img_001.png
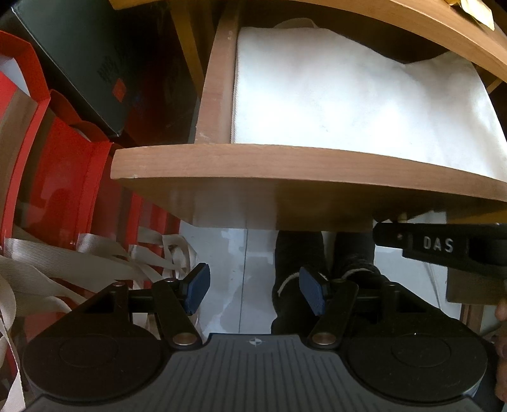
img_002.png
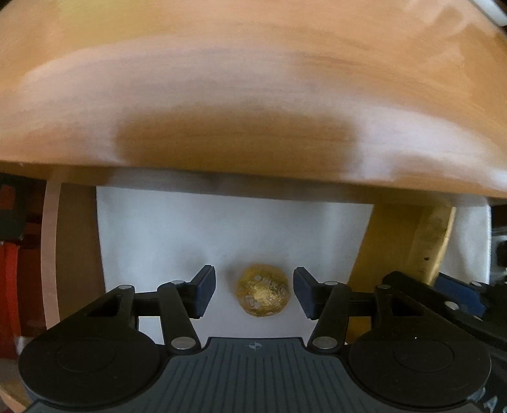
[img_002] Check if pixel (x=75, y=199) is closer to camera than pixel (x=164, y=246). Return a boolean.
true
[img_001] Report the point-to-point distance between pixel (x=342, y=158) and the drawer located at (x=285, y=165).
roughly 2.3 centimetres
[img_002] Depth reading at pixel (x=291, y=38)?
roughly 3.5 centimetres
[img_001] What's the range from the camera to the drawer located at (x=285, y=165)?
roughly 8.7 centimetres
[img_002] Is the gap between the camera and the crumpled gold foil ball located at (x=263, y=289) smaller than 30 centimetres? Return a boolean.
true
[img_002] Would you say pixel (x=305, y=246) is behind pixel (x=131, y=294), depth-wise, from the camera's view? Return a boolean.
true
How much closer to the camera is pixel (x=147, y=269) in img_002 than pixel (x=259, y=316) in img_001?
32.2 centimetres
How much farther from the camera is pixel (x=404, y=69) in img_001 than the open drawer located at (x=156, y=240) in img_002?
6.1 centimetres
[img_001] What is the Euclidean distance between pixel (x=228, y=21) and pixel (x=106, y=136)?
roughly 17.5 centimetres
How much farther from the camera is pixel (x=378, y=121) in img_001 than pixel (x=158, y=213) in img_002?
6.1 centimetres
